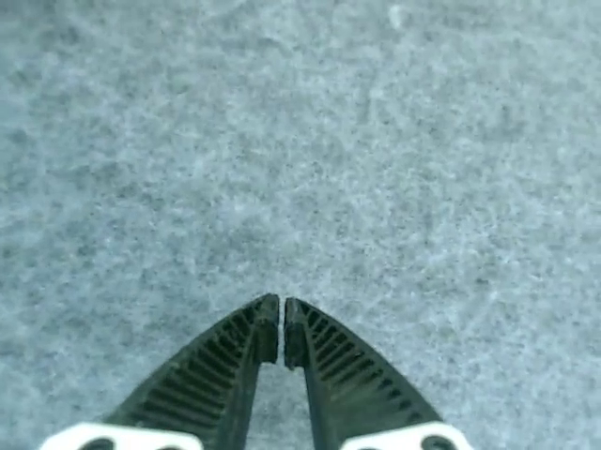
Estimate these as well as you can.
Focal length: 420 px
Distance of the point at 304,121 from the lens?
14.4 cm.
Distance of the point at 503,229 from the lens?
14.6 cm.
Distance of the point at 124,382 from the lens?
12.8 cm.
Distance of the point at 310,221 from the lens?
13.9 cm.
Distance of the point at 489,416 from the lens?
13.7 cm.
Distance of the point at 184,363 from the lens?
9.2 cm.
